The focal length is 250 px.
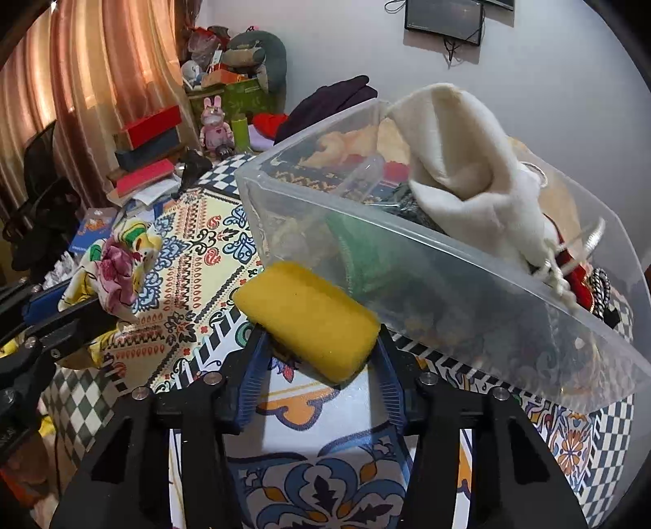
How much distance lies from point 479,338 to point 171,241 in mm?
224

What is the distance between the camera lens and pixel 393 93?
1.133 metres

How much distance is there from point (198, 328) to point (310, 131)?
0.130 meters

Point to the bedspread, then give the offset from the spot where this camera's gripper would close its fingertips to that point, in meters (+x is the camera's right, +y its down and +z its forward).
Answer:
(195, 243), offset (-0.099, -0.057, 0.054)

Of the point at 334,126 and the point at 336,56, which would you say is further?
the point at 336,56

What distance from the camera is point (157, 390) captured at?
110mm

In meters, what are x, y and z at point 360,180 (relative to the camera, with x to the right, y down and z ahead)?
(0.035, -0.073, 0.195)

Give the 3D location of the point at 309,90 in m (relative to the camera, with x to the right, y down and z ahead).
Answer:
(-0.059, -1.164, 1.332)

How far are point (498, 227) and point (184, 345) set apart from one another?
16.3 cm

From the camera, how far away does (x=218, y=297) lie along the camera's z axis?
15.0 centimetres

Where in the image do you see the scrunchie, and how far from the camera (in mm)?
[117,264], 74 mm

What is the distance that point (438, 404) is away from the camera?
6.3 cm

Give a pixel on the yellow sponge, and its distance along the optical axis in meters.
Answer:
(304,317), 0.107 meters

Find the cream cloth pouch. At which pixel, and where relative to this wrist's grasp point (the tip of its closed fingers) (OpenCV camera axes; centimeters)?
(459,174), offset (5.6, -7.5, -4.4)

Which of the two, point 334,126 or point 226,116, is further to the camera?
point 226,116

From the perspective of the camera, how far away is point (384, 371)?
0.094m

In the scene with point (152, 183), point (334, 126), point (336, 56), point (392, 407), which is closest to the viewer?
point (392, 407)

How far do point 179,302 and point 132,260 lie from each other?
3.02 inches

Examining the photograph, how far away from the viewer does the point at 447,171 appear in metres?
0.088

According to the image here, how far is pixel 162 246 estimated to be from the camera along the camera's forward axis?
0.185 metres

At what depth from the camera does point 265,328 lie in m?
0.110

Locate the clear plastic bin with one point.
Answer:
(468, 293)
